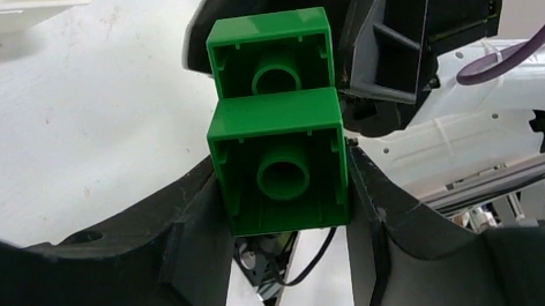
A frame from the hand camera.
Of the green brick at [266, 52] and the dark green lego at [271, 104], the smaller one in real life is the green brick.
The green brick at [266, 52] is the target; the vertical direction the dark green lego at [271, 104] needs to travel in the image is up.
